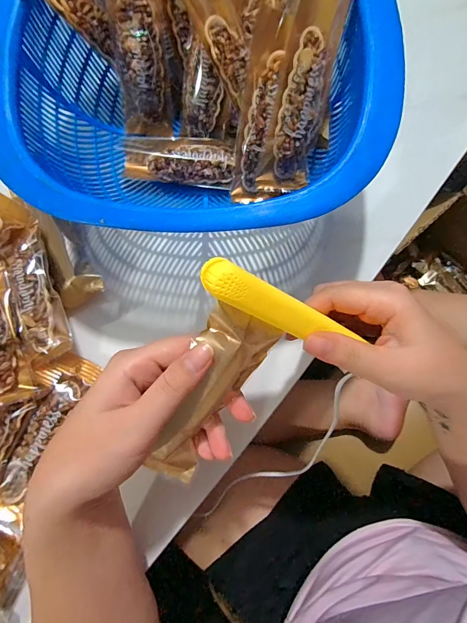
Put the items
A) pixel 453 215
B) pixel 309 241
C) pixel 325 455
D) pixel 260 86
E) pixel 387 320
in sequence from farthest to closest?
pixel 453 215, pixel 325 455, pixel 309 241, pixel 260 86, pixel 387 320

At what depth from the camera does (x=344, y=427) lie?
20.57 inches

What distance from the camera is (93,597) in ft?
0.75

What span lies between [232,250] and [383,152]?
155mm

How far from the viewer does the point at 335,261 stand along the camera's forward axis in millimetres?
317

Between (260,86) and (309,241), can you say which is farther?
(309,241)

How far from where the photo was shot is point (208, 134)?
0.31 m

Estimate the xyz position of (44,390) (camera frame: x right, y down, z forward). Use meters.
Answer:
(-0.159, 0.067, 0.300)

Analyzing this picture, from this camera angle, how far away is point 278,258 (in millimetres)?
323

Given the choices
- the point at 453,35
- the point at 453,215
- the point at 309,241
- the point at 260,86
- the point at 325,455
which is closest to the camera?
the point at 260,86

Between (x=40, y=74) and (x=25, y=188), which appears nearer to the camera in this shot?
(x=25, y=188)

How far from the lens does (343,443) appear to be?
54.9cm

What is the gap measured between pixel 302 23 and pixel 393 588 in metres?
0.47

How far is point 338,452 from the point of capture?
1.782 feet

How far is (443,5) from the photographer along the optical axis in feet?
1.22

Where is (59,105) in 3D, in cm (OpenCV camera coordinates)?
(-14.7, -17.5, 29.0)

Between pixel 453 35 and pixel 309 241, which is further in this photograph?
pixel 453 35

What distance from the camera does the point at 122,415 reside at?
182 millimetres

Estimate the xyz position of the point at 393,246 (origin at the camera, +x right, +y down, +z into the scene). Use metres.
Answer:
(0.153, -0.062, 0.315)

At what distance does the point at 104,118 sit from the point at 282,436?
0.44 metres

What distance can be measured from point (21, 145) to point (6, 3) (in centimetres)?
10.9

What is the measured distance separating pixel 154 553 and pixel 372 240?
33.6cm

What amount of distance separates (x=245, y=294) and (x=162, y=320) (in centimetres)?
15.8
